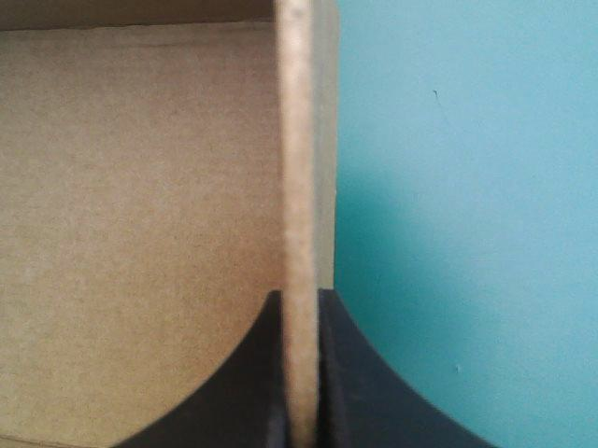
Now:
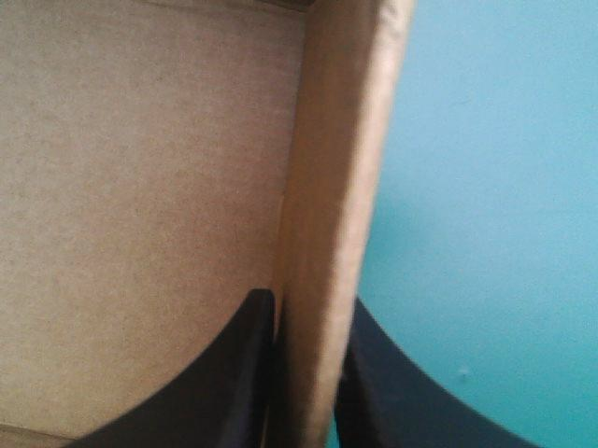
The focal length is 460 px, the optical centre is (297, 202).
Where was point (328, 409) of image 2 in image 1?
moved
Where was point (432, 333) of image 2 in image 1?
[440, 335]
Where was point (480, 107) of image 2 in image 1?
[447, 195]
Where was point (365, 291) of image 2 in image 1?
[395, 308]
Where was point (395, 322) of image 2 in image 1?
[416, 328]
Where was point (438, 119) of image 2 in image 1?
[424, 204]
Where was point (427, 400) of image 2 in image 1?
on the gripper
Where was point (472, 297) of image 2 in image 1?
[463, 309]
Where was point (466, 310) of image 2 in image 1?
[461, 318]
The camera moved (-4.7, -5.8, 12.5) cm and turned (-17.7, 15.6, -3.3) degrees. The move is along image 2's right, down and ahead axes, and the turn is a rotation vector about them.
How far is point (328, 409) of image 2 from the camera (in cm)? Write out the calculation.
In image 1: it moved, so can't triangulate
Depth by eye ≈ 7.7 cm
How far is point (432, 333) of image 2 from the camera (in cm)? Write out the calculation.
In image 1: (440, 335)
Lens distortion: small
With the camera's turn undone = (440, 335) rotated by (17.7, -15.6, 3.3) degrees = (303, 190)
Parallax in y = 190 - 333 = -143 px
Pixels from centre = 190 - 202 = -12 px
Depth = (focal length × move down - pixels from centre × move ahead) / parallax = (460 × (-5.8) - (-12) × 12.5) / (-143) = (-2668 - (-150)) / (-143) = -2518 / (-143) = 17.6 cm
